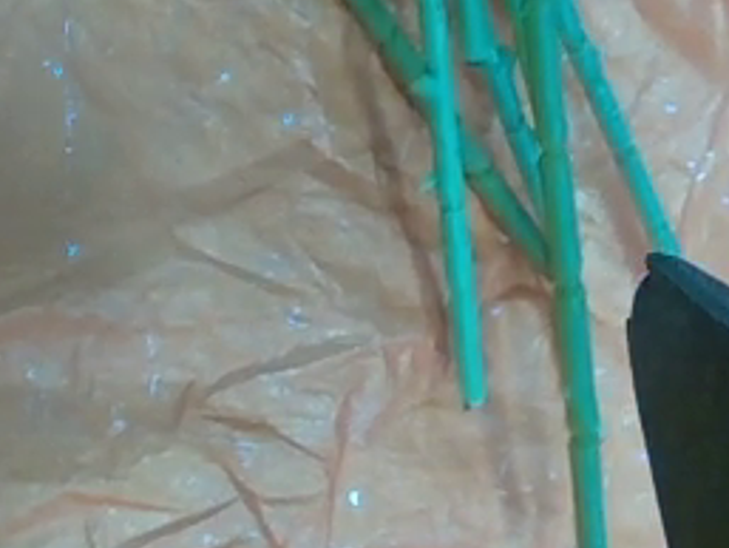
> Which is closest to the camera between the point at [710, 308] and the point at [55, 12]?
The point at [710, 308]
> Which is closest to the camera between the point at [21, 327] and the point at [310, 464]?
The point at [21, 327]
> From where this photo was taken, how far away is the point at [330, 26]?
Around 208 millimetres
> dist the point at [710, 308] to the point at [531, 35]?
Around 101 millimetres
